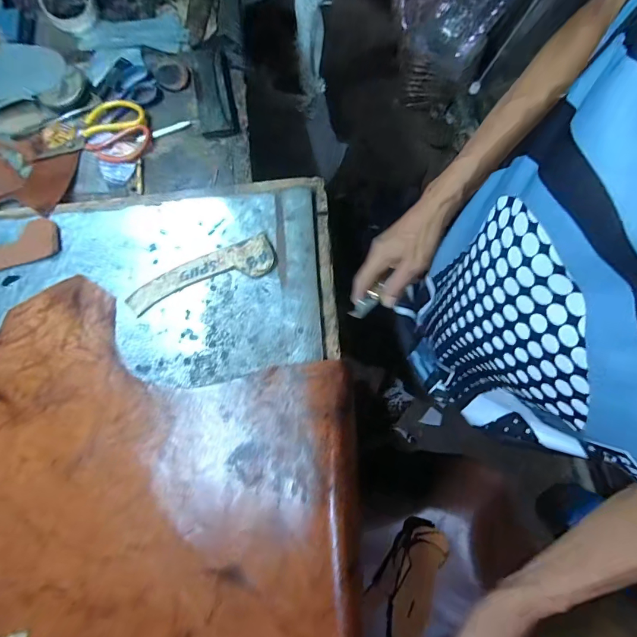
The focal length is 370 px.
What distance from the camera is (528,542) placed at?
3.903 feet

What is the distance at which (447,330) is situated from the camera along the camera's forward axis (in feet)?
1.169

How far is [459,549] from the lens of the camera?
0.707 meters

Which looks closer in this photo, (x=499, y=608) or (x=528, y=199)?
(x=528, y=199)

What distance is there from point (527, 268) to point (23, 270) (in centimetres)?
63.3

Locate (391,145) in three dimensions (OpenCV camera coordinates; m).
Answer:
(0.309, -0.736, 1.575)

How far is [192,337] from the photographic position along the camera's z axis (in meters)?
0.510

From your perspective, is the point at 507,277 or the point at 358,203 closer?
the point at 507,277

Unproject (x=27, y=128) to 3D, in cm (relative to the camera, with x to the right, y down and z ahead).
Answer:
(-46.6, -30.5, 59.3)

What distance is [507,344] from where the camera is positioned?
27.3 centimetres

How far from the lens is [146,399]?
497 mm

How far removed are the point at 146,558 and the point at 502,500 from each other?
3.937ft

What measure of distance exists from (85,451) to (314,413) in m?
0.302

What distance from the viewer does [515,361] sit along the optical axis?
0.897 ft

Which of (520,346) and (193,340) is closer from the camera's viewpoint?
(520,346)

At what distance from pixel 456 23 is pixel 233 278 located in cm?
138.9

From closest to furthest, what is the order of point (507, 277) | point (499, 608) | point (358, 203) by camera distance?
point (507, 277) → point (499, 608) → point (358, 203)

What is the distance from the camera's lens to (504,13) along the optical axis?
50.92 inches

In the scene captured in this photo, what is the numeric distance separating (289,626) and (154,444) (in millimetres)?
272

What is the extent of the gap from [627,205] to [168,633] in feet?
1.984

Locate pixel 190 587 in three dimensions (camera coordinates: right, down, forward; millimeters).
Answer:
(-158, 332, 456)

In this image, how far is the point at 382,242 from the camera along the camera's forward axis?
440mm

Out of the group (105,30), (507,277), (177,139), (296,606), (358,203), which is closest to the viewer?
(507,277)
